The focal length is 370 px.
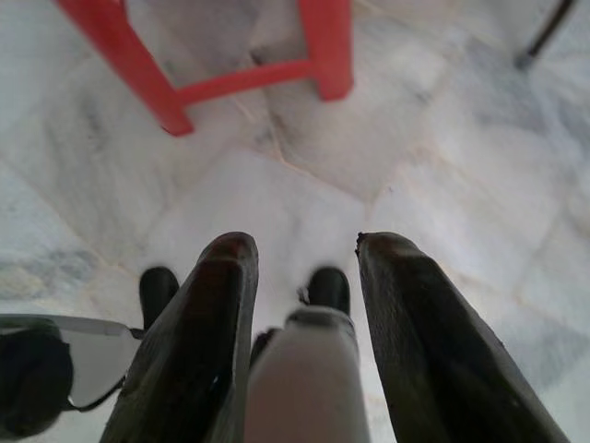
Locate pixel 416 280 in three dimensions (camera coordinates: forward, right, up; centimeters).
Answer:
(6.9, 2.3, -1.2)

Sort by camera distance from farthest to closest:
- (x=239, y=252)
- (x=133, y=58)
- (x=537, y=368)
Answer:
(x=537, y=368)
(x=133, y=58)
(x=239, y=252)

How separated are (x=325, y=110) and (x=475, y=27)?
11.41 inches

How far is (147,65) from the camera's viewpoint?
444 mm

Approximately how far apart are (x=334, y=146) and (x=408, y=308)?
1.927ft

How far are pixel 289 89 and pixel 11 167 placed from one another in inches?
20.98

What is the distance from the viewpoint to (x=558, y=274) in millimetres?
602

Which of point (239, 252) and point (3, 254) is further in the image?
point (3, 254)

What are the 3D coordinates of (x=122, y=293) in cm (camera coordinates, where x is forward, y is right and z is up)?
(65.7, -30.4, -13.6)

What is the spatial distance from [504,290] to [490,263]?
49 millimetres

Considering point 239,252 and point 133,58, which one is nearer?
point 239,252

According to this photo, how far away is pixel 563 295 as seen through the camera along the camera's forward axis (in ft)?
1.968

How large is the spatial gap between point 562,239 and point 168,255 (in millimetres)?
669

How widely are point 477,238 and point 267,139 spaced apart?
39.4 cm

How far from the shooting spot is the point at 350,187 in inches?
24.78

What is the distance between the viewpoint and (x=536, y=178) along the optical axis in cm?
61.0

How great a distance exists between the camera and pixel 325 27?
42.0 centimetres

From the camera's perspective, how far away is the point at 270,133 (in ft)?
2.110

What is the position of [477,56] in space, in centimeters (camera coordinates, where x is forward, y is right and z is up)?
(62.1, 31.4, 27.2)

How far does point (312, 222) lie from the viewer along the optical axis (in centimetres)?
63.3

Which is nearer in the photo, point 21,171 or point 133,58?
point 133,58

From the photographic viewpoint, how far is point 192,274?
0.244 ft

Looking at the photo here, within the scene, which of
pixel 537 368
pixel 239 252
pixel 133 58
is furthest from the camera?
pixel 537 368
